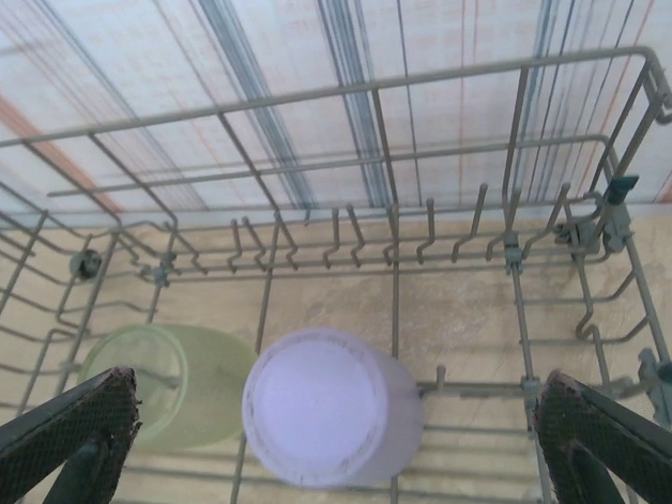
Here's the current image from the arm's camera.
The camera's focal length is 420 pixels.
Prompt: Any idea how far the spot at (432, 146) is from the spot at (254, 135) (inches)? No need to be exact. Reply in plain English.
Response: That's roughly 6in.

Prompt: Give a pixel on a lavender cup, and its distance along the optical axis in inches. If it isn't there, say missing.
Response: (333, 406), 6in

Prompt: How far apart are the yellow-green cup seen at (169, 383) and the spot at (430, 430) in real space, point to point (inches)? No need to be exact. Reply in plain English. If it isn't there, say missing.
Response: 8in

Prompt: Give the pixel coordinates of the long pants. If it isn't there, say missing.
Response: missing

